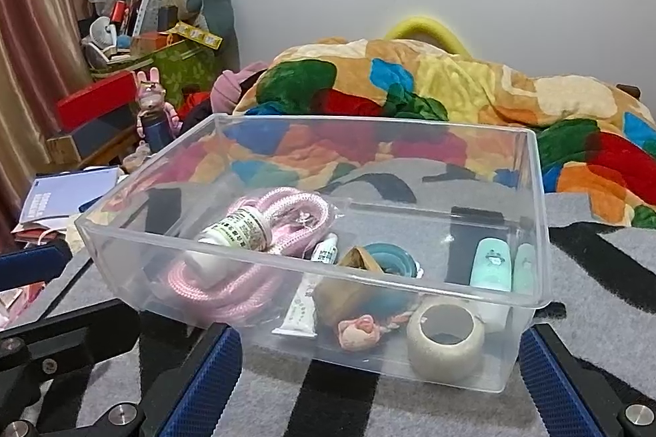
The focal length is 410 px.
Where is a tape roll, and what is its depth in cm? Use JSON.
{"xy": [447, 336], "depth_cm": 16.8}
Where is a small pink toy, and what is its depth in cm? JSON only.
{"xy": [151, 92], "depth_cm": 106.7}
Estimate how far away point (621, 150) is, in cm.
58.6
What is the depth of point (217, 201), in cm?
33.3
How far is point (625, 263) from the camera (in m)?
0.249
